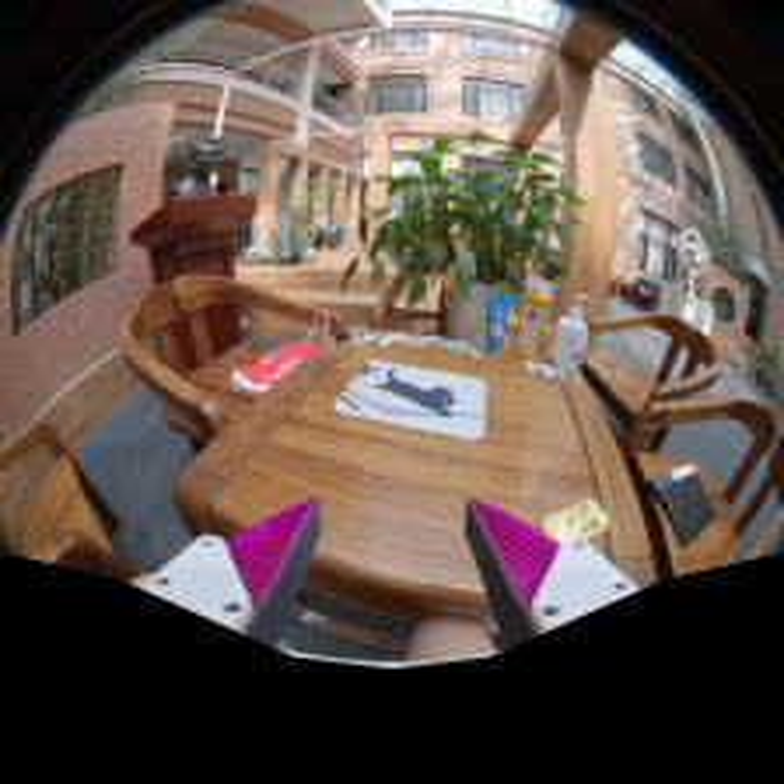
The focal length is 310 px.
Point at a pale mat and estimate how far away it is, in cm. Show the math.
Position in the image: (411, 404)
Opposite edges: (347, 387), (485, 410)
Size in pixels = √((485 - 347)² + (410 - 387)²) = 140 px
Physical size ≈ 26.2 cm
Distance from the camera = focal length × physical size / size in pixels = 310 × 26.2 / 140 = 58.0 cm
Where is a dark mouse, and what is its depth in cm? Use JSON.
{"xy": [435, 393], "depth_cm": 58.2}
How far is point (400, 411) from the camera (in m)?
0.526
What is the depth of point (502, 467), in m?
0.416
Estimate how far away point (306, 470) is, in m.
0.395
